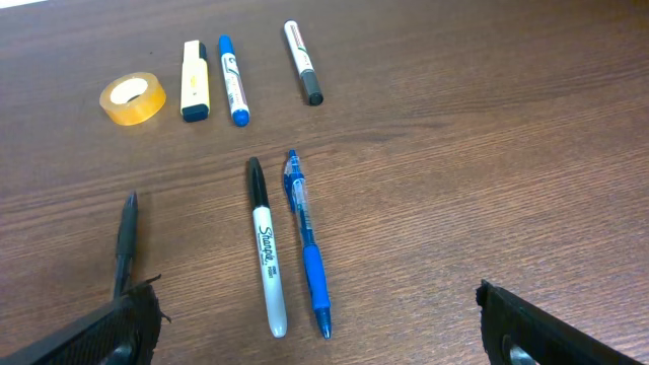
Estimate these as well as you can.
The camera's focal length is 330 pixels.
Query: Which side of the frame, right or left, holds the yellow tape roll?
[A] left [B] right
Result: [A] left
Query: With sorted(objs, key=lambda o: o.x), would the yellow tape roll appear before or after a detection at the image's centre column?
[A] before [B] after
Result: [A] before
